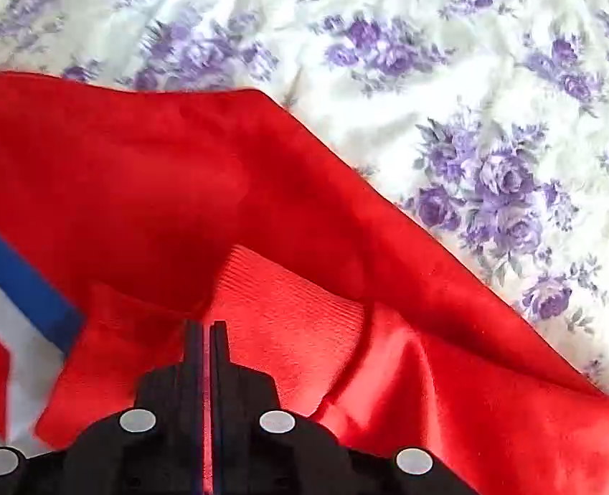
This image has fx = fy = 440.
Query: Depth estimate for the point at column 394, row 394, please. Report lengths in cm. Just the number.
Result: 14
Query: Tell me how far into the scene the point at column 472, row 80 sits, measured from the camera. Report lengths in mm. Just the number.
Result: 193
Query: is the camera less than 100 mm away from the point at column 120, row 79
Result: No.
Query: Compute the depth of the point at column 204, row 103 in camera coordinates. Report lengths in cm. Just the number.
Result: 19
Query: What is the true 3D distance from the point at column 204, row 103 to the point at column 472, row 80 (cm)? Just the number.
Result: 13
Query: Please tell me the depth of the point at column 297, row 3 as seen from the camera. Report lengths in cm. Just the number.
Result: 22
